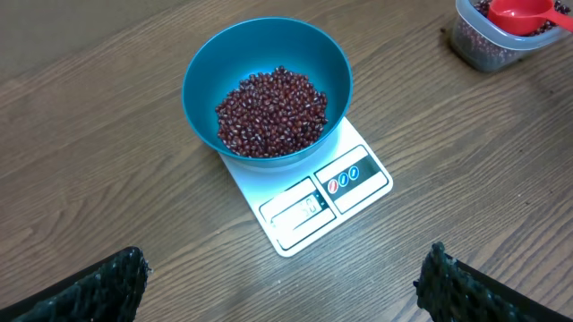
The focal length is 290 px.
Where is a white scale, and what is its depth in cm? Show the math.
Pixel: (305, 196)
Endpoints: (251, 208), (364, 140)
Size in the image = sqrt((364 - 251)**2 + (208 - 140)**2) = 132 px
Actual size ~ 15.2 cm
Depth = focal length * actual size / size in the image = 290 * 15.2 / 132 = 33.4 cm
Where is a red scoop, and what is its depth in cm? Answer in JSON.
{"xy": [517, 16], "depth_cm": 34.5}
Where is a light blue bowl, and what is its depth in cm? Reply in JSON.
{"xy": [267, 43], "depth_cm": 33.8}
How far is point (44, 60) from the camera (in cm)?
45.5
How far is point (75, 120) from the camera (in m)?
0.407
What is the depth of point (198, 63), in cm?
30.4
